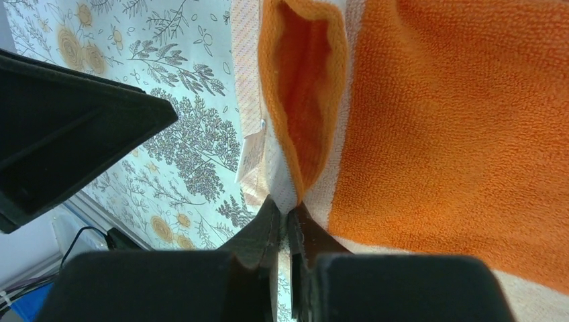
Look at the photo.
[request] How far apart sideways are the gripper tips and the towel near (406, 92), and in what direction? Use mm.
[reply] right 56 mm
[request] Determine if the end effector, advanced 10 mm along its pointing direction, would still be short of the towel.
[reply] yes
